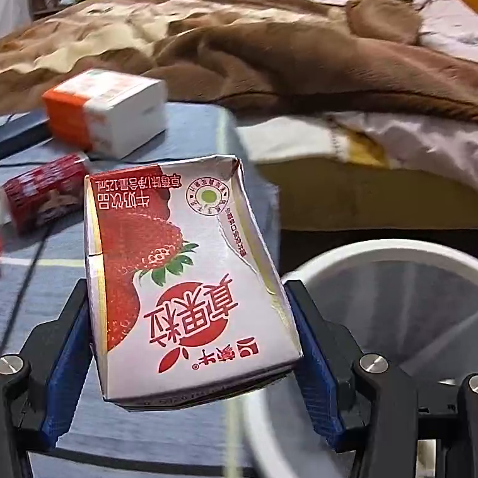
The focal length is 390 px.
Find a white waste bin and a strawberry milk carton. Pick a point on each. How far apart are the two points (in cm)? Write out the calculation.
White waste bin: pixel (415, 272), depth ≈ 28.3 cm
Strawberry milk carton: pixel (188, 279), depth ≈ 10.0 cm
Gap in the image plane ≈ 19.9 cm
Depth gap = 28.3 - 10.0 = 18.3 cm
Total distance = √(gap in the image plane² + depth gap²) = √(19.9² + 18.3²) = 27.0 cm
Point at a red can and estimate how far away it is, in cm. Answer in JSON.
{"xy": [44, 193], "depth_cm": 32.8}
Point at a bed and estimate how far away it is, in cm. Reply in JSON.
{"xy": [321, 58], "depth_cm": 65.2}
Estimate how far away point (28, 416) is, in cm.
6.5
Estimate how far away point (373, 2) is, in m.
0.949
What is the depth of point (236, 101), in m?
0.718
